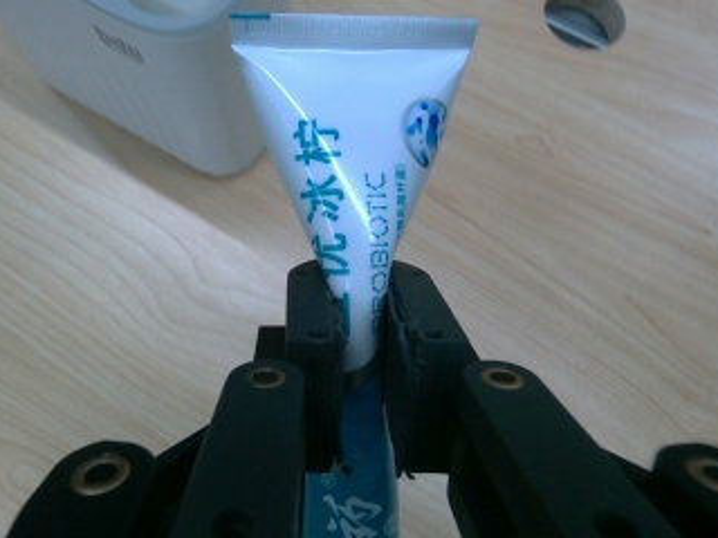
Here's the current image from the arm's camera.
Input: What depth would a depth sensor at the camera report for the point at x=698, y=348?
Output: 26.2 centimetres.
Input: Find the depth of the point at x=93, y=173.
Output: 25.2 centimetres.
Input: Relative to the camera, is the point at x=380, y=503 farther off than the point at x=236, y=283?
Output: No.
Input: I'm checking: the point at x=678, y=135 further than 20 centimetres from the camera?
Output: Yes.
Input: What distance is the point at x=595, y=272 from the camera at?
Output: 26.7 centimetres.
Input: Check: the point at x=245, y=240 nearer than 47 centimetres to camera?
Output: Yes.
